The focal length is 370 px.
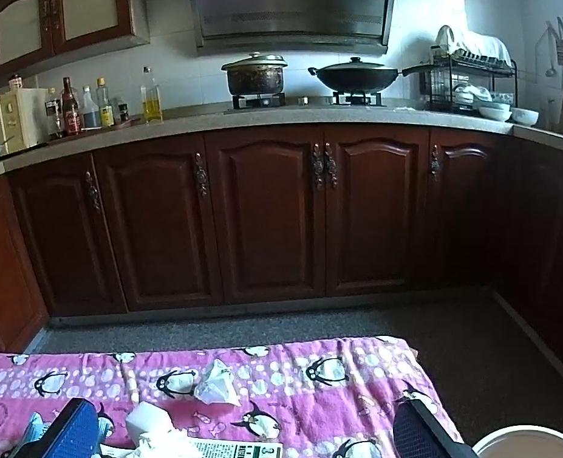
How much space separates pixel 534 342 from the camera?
4.049 ft

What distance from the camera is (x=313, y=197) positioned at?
1.351 meters

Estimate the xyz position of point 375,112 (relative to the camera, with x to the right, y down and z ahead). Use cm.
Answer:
(33.3, -41.9, 125.4)

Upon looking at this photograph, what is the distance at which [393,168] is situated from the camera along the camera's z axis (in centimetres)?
134.0

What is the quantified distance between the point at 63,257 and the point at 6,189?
0.374 m

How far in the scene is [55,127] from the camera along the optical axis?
1.410 metres

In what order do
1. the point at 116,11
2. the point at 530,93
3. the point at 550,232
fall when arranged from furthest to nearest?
the point at 530,93, the point at 116,11, the point at 550,232

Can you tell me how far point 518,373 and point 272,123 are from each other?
124.0 centimetres

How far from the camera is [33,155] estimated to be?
1.171 m

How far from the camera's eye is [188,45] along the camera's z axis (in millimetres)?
1621

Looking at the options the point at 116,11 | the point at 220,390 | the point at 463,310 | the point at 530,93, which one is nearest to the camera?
the point at 220,390

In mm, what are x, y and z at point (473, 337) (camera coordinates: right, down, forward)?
(777, 392, 1315)

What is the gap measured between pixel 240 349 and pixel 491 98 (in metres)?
1.772

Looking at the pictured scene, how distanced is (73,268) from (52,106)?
74.1 cm

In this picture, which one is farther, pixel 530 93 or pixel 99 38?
pixel 530 93

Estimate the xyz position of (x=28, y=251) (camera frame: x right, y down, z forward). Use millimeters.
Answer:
(-1024, 51, 1287)

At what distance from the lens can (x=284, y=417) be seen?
1.237 ft

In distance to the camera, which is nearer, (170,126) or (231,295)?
(170,126)

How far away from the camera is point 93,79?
1.603 meters

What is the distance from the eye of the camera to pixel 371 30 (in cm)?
161.2

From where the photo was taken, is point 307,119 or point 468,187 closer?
point 307,119

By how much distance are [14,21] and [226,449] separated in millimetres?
1883

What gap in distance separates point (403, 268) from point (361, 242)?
0.751 ft
